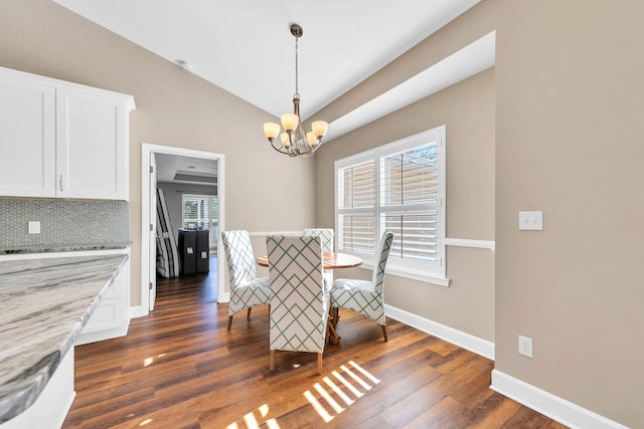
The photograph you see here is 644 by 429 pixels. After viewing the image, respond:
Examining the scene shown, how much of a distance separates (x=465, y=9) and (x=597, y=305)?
208 centimetres

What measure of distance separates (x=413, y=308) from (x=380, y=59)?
8.39 ft

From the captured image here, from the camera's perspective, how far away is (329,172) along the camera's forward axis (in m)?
4.34

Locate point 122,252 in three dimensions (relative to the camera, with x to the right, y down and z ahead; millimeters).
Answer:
(-1940, 371, 2631)

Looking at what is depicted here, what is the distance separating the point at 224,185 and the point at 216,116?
3.11 feet

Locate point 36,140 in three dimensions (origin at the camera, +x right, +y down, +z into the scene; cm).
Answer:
(-244, -64, 232)

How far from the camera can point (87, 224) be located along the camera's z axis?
8.84 ft

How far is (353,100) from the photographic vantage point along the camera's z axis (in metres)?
3.12

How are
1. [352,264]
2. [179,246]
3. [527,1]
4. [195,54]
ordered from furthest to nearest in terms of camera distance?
[179,246] → [195,54] → [352,264] → [527,1]

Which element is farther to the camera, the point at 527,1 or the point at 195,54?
the point at 195,54

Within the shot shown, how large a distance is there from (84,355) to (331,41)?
3480mm

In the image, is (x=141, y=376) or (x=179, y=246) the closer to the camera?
(x=141, y=376)

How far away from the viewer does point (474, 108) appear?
235cm

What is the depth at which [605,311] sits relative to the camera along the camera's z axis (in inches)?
56.0

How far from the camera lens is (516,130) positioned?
5.79 feet

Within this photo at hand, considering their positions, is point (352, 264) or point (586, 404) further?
point (352, 264)

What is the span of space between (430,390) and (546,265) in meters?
1.10

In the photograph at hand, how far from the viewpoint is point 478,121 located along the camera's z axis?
2326 mm

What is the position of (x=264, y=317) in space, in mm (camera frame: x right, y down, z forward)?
(-671, 1202, 3141)

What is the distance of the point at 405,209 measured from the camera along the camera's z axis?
303cm

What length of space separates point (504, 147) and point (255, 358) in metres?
2.46

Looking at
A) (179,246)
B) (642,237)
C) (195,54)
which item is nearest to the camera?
(642,237)

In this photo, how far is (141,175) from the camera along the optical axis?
3.16m
